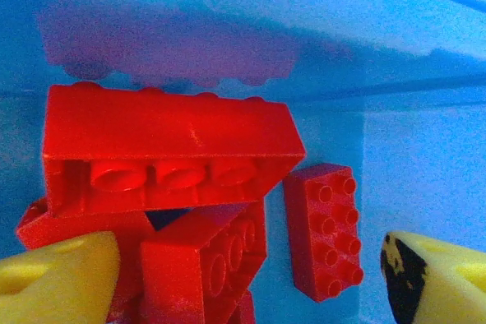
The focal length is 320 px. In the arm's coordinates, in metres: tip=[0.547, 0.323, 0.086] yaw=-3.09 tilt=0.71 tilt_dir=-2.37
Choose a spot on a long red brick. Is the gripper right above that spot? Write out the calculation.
Long red brick: at (166, 150)
Spot straight below the gripper: (228, 236)
Error right in the image ≈ -0.025 m
Error up in the image ≈ 0.030 m
Image right, in the arm's axes = (cos(yaw), sin(yaw)) = (cos(-3.09), sin(-3.09)) = (-0.999, -0.052)
Image up, in the arm's axes = (-sin(yaw), cos(yaw)) = (0.052, -0.999)
Move = error right * image right + error up * image up = -0.025 * (-0.999, -0.052) + 0.030 * (0.052, -0.999) = (0.027, -0.029) m
New position = tip + move = (0.547, 0.323) + (0.027, -0.029) = (0.574, 0.294) m
Length of the move = sqrt(0.027^2 + (-0.029)^2) = 0.040 m
Lined up (within 0.02 m)? 0.040 >= 0.02, so no
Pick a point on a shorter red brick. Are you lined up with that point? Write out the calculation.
Shorter red brick: at (323, 230)
Spot straight below the gripper: (228, 236)
Error right in the image ≈ 0.065 m
Error up in the image ≈ -0.016 m
Image right, in the arm's axes = (cos(yaw), sin(yaw)) = (cos(-3.09), sin(-3.09)) = (-0.999, -0.052)
Image up, in the arm's axes = (-sin(yaw), cos(yaw)) = (0.052, -0.999)
Move = error right * image right + error up * image up = 0.065 * (-0.999, -0.052) + (-0.016) * (0.052, -0.999) = (-0.066, 0.013) m
New position = tip + move = (0.547, 0.323) + (-0.066, 0.013) = (0.481, 0.336) m
Length of the move = sqrt((-0.066)^2 + 0.013^2) = 0.067 m
Lined up (within 0.02 m)? 0.067 >= 0.02, so no
